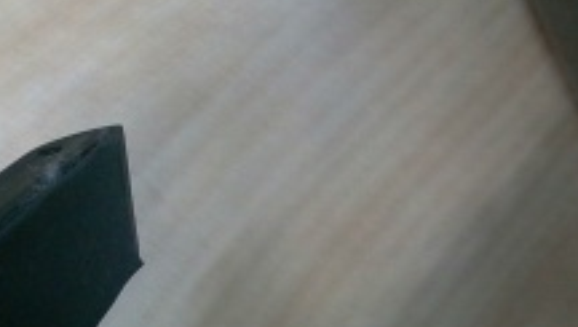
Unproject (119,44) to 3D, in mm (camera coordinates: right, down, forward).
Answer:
(-40, -29, 144)

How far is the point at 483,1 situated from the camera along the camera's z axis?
148 mm

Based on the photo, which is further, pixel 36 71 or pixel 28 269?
pixel 36 71

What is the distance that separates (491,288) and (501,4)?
0.246ft

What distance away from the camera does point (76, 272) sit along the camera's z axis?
0.080 metres

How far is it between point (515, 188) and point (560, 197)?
1.1 centimetres

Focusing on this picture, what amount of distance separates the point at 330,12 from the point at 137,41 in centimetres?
4.8

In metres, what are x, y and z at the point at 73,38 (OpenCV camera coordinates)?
(-0.051, -0.030, 0.144)

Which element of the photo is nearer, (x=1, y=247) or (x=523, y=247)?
(x=1, y=247)

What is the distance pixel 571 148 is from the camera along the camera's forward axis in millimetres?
136

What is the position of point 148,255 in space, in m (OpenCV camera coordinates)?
(-0.029, 0.019, 0.129)

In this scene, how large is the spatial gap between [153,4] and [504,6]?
91 millimetres

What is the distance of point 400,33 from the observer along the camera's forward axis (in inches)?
5.72

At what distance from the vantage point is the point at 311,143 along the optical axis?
136mm

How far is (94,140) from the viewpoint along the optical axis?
85 mm

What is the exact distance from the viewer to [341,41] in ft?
0.474

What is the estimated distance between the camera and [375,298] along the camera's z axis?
0.126m

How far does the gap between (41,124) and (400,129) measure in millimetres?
82

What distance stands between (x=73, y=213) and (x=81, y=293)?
0.011 meters

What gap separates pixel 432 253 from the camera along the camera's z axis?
0.422 feet
